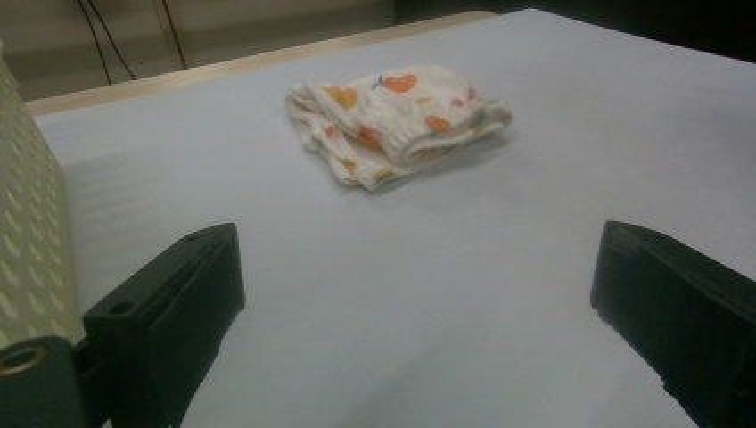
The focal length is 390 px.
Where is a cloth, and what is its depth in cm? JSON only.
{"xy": [387, 122], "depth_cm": 25.5}
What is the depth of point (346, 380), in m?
0.154
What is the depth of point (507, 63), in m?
0.419
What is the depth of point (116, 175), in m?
0.257
